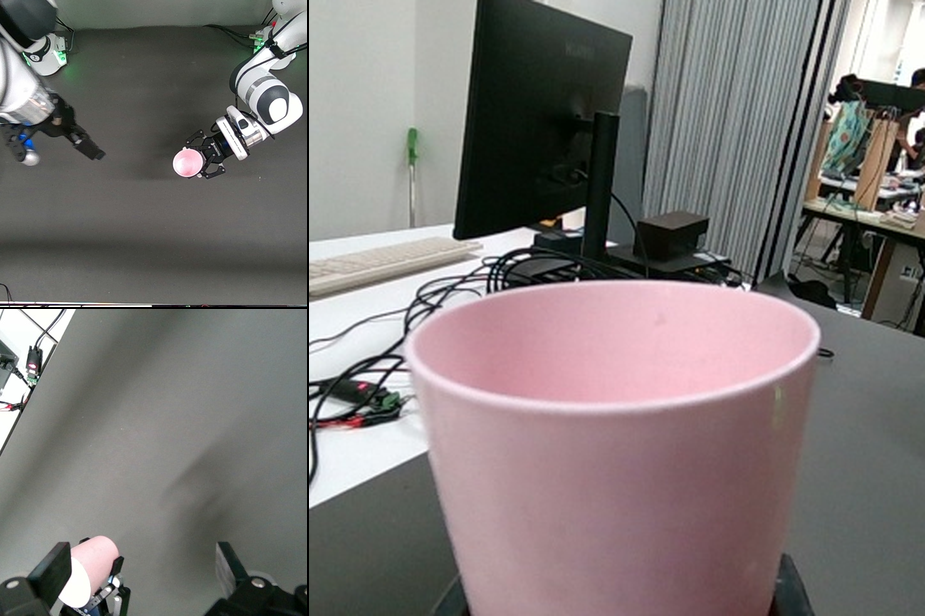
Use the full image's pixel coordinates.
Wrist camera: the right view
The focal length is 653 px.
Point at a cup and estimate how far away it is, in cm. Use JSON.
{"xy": [618, 478], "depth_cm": 8.7}
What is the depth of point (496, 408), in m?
0.086
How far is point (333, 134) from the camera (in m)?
2.253
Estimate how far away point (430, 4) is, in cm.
235.1
